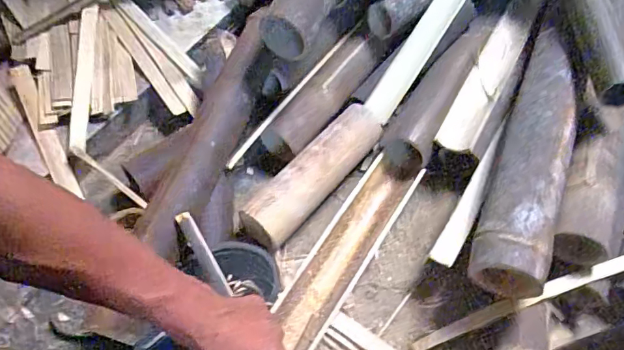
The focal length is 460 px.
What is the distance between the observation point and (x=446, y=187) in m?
0.679

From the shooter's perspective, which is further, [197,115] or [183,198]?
[197,115]

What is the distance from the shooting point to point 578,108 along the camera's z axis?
59.9cm

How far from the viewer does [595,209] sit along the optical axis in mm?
549

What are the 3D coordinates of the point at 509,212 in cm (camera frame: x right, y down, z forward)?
(22.8, 4.3, 53.6)

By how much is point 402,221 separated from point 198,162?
0.300 metres

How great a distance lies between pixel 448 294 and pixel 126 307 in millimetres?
397

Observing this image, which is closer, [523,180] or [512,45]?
[523,180]

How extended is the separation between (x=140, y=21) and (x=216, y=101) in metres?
0.191

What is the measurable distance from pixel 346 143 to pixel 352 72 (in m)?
0.129

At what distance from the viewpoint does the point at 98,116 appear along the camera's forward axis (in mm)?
654

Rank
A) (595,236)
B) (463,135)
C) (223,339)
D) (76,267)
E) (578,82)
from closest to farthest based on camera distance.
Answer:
(76,267) → (223,339) → (595,236) → (578,82) → (463,135)

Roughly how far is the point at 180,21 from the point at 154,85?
0.450 ft

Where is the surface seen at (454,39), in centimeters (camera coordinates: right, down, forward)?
(22.9, -21.9, 74.7)

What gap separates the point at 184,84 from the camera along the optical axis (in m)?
0.719

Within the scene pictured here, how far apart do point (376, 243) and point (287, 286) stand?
130mm

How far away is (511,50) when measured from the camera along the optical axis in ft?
2.417

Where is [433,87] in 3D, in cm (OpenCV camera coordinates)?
(19.0, -13.7, 72.6)

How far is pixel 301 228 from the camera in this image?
2.159 ft

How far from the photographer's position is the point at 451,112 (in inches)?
27.56

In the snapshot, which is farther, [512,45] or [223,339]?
[512,45]

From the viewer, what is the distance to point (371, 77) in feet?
2.409

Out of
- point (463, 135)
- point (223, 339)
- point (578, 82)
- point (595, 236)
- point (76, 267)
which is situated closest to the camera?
point (76, 267)
